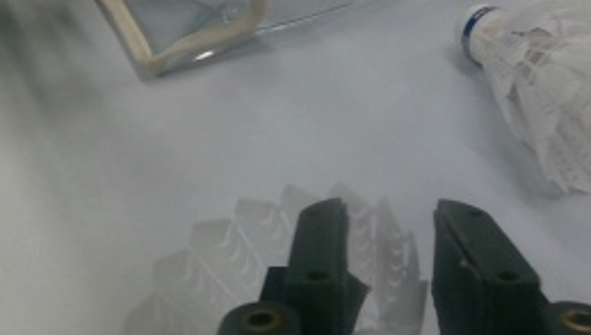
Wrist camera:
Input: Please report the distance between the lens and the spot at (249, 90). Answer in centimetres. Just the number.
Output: 25.1
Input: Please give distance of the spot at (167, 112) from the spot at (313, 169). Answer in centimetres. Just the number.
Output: 8.2
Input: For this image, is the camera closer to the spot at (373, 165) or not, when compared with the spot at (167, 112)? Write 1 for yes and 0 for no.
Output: 1
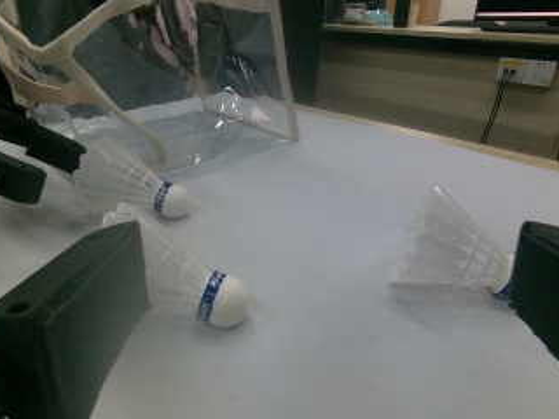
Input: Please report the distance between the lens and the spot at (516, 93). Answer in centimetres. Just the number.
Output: 124.2
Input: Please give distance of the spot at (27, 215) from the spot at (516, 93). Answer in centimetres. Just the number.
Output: 142.3
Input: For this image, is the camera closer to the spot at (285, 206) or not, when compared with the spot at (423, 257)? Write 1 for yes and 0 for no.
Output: 0
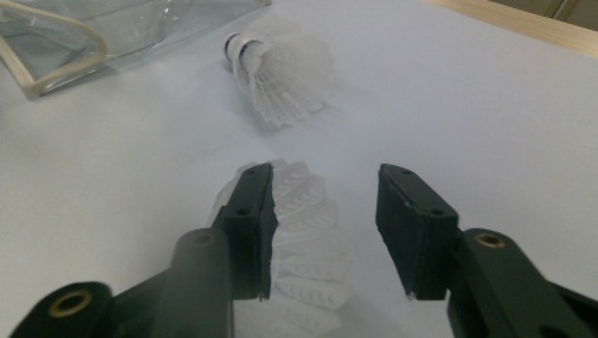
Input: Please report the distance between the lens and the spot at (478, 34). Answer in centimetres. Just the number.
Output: 29.2
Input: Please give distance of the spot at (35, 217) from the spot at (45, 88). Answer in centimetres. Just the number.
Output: 12.8
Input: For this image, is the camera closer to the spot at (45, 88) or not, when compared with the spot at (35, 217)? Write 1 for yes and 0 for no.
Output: 0
